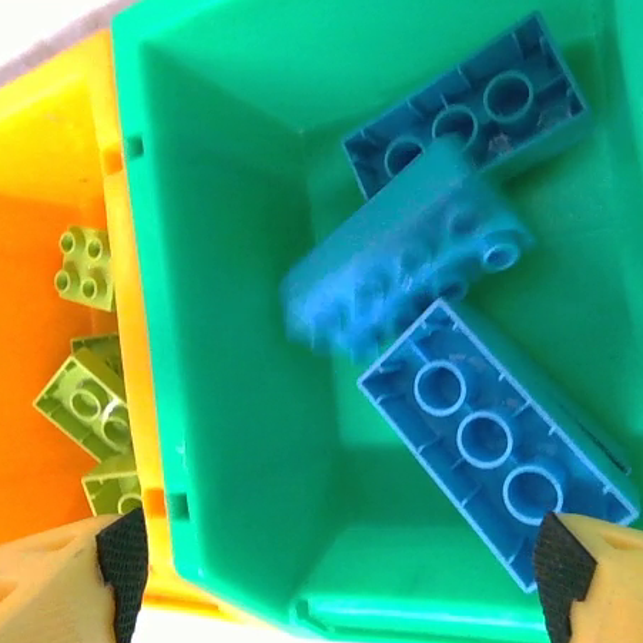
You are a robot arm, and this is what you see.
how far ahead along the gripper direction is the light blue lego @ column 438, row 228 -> 73 millimetres
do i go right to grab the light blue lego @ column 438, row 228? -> yes
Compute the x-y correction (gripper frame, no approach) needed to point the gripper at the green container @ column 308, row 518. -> left by 9 millimetres and down by 56 millimetres
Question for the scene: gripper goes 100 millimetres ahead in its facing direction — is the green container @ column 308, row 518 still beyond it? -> no
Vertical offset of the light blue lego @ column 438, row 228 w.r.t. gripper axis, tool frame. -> up by 33 millimetres
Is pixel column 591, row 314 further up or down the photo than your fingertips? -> up
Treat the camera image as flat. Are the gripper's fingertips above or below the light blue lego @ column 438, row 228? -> below
